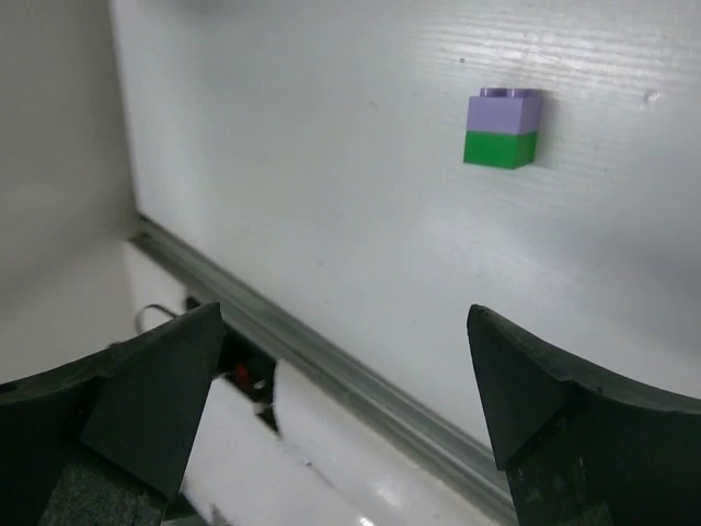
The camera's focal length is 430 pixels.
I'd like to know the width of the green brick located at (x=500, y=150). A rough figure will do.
2 centimeters
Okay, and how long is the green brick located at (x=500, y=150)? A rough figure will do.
4 centimeters
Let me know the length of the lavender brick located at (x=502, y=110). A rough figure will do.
4 centimeters
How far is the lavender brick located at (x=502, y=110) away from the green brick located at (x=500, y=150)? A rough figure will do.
2 centimeters
